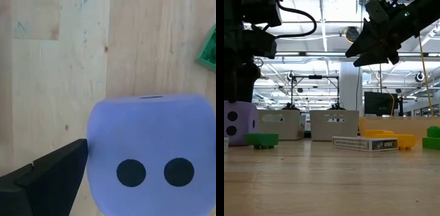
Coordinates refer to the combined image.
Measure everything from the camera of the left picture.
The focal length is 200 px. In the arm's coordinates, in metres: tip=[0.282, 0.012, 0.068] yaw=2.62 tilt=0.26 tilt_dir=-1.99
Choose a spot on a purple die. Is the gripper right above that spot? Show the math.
Purple die: pixel (155, 152)
Going straight down, the gripper lands at: (155, 143)
Offset right in the picture ≈ 0.000 m
Offset up in the picture ≈ -0.004 m
Picture right, in the arm's axes = (cos(yaw), sin(yaw)) = (cos(2.62), sin(2.62)) = (-0.867, 0.498)
Picture up, in the arm's axes = (-sin(yaw), cos(yaw)) = (-0.498, -0.867)
Move = offset right · picture right + offset up · picture up = 0.000 · (-0.867, 0.498) + (-0.004) · (-0.498, -0.867) = (0.002, 0.003) m
Target = tip + move = (0.282, 0.012) + (0.002, 0.003) = (0.284, 0.015) m
Distance to move = √(0.002² + 0.003²) = 0.004 m
Lined up (within 0.02 m)? 0.004 < 0.02, so yes
